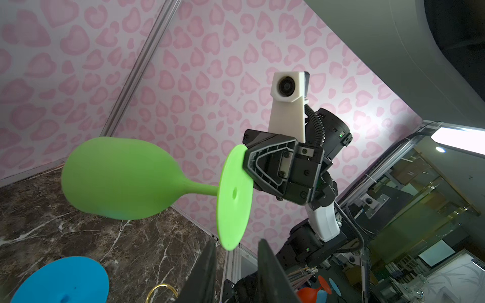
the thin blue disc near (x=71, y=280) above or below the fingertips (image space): Below.
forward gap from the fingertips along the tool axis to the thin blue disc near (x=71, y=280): 0.048 metres.
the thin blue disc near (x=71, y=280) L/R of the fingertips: Left.
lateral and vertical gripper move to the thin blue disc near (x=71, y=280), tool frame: 0.180 metres to the left; 0.115 metres down.
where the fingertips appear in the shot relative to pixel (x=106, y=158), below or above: Below.
